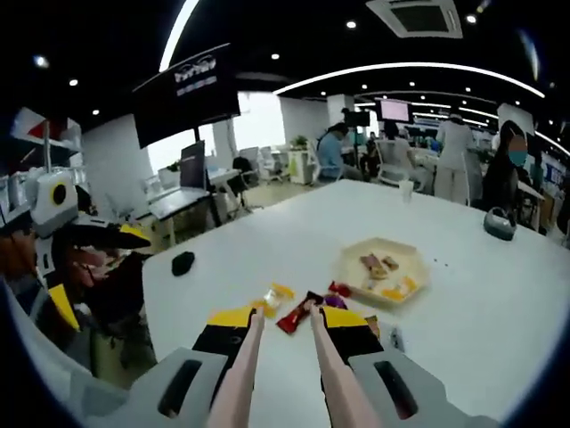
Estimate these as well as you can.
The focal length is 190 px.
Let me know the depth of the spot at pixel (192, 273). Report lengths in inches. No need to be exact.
18 in

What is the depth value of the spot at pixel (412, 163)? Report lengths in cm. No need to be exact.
177 cm

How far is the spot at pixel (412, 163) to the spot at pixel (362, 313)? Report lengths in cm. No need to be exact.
214 cm

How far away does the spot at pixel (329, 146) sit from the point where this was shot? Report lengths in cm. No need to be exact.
225 cm

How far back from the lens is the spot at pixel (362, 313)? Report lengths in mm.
294 mm

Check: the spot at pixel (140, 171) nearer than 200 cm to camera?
no

